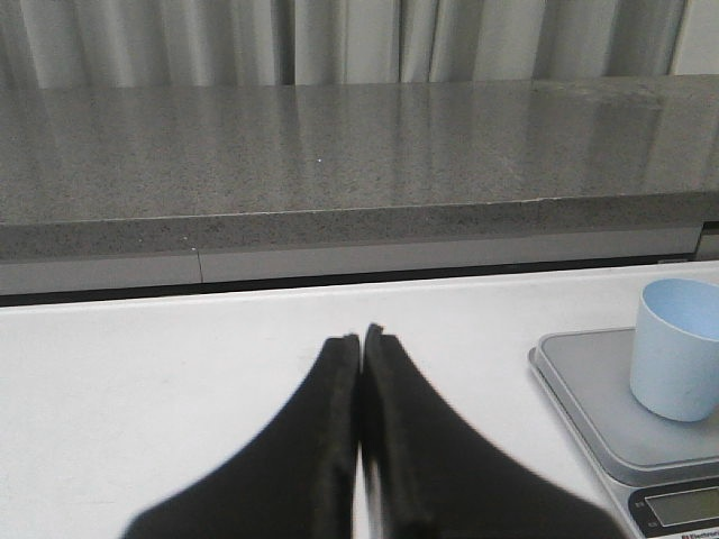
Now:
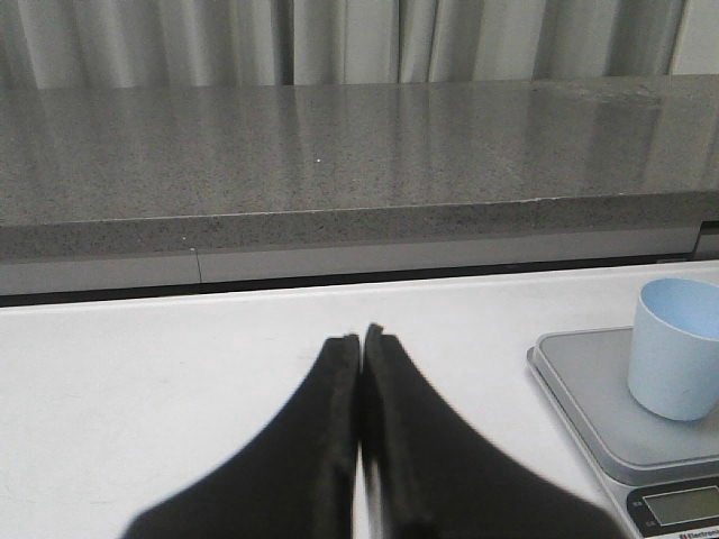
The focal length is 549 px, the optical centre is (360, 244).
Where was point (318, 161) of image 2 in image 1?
[319, 160]
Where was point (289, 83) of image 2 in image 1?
[290, 83]
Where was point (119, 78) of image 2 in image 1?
[121, 77]
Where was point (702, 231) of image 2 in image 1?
[704, 232]
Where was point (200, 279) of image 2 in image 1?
[201, 278]
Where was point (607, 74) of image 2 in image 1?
[607, 74]
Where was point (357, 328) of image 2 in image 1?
[357, 328]
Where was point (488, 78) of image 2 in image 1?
[488, 78]
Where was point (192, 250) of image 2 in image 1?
[193, 250]
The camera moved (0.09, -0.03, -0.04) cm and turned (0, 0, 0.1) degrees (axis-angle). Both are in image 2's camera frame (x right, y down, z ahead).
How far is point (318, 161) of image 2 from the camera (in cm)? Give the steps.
Match in image 1: (319, 160)
Lens distortion: small
Without the rotation = (319, 160) rotated by (0, 0, -0.1) degrees = (319, 160)
Parallax in x = 319 - 318 = 1 px, too small to triangulate
Depth ~ 71.4 cm
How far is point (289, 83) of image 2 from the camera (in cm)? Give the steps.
Match in image 1: (290, 83)
Lens distortion: small
Without the rotation = (290, 83) rotated by (0, 0, -0.1) degrees = (290, 83)
Parallax in x = 290 - 289 = 1 px, too small to triangulate
Depth ~ 115.2 cm
